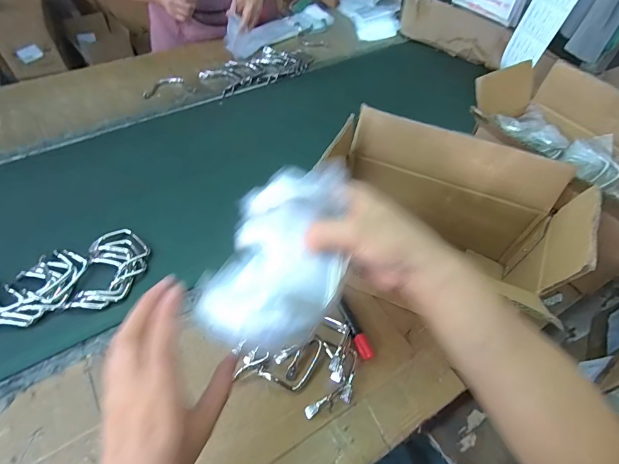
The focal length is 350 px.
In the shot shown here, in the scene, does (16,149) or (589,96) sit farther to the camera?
(16,149)

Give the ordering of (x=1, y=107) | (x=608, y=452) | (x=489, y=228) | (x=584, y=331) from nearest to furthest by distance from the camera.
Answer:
(x=608, y=452) → (x=489, y=228) → (x=584, y=331) → (x=1, y=107)

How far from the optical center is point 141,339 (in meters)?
0.251

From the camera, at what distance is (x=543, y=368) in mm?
250

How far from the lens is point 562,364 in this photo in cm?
25.4

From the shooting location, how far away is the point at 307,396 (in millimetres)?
485

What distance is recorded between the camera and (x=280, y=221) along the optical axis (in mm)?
296

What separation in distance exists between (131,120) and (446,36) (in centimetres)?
92.9

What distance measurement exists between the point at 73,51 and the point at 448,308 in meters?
2.721

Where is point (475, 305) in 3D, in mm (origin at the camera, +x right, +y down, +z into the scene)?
(124, 55, 261)

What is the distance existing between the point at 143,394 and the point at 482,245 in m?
0.555

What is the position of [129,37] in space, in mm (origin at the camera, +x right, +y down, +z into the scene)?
(-1176, -1275, 2352)

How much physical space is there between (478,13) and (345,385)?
3.365 feet

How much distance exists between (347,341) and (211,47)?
1031mm

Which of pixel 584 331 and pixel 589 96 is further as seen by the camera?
pixel 584 331

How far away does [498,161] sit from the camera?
0.489m

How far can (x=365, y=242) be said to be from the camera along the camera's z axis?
260 mm

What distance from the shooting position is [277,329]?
246 millimetres

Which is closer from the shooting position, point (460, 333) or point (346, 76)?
point (460, 333)

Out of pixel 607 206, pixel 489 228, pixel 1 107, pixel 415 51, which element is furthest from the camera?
pixel 415 51

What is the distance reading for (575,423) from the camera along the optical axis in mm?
239

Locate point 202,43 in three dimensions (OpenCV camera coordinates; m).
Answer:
(-0.337, -0.596, 1.128)

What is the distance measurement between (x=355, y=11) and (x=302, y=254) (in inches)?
47.64
